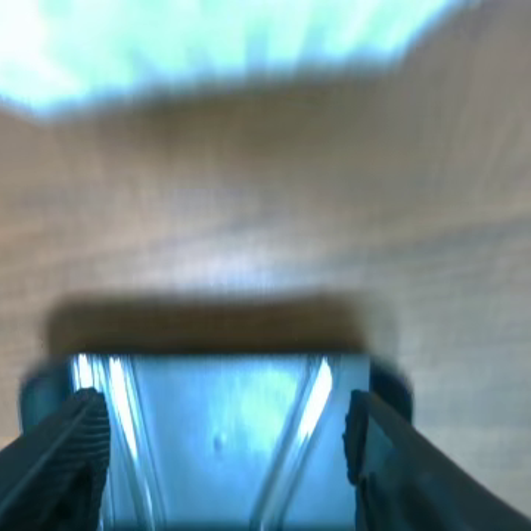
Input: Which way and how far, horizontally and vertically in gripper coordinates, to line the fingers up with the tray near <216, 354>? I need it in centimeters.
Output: left: 1 centimeter and down: 9 centimeters
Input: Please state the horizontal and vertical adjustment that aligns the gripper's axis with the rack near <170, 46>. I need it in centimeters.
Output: left: 3 centimeters and up: 6 centimeters
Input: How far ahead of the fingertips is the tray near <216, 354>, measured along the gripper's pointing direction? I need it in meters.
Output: approx. 0.13 meters
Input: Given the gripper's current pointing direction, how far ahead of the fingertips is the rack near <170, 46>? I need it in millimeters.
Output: approx. 154 millimeters
